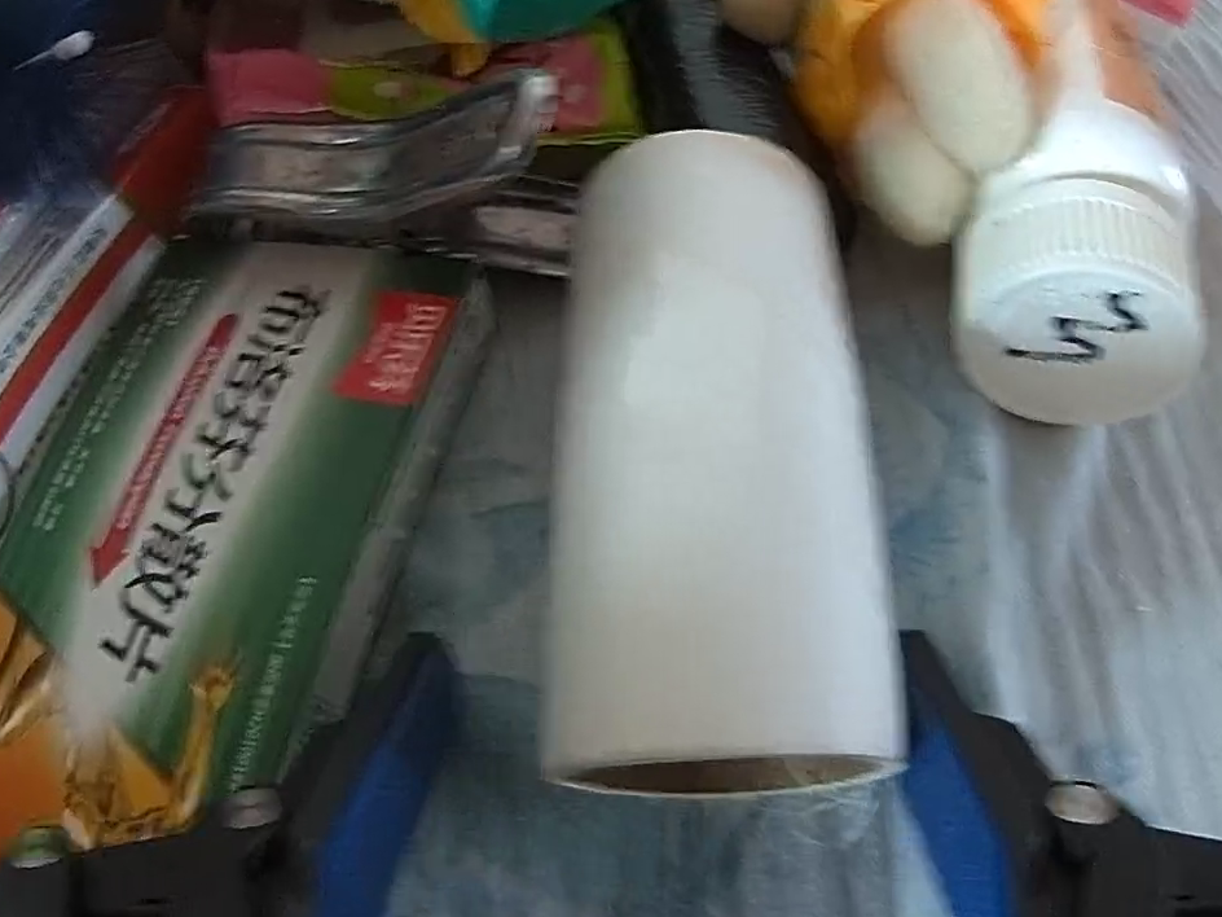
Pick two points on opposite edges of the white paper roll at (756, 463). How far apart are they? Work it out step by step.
Actual size ≈ 4.4 cm
Edge pixels: (552, 463), (873, 463)
Size in the image = 873 − 552 = 321 px
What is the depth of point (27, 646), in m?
0.107
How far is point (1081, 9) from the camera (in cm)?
13.2
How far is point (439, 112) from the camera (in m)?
0.118
